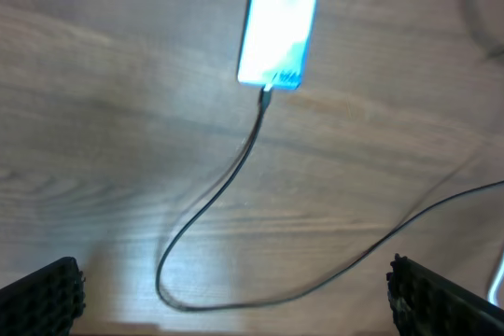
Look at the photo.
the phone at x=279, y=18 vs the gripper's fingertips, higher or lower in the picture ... higher
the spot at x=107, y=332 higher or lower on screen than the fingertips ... lower
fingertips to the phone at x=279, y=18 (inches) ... 12.4
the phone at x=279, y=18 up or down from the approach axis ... up
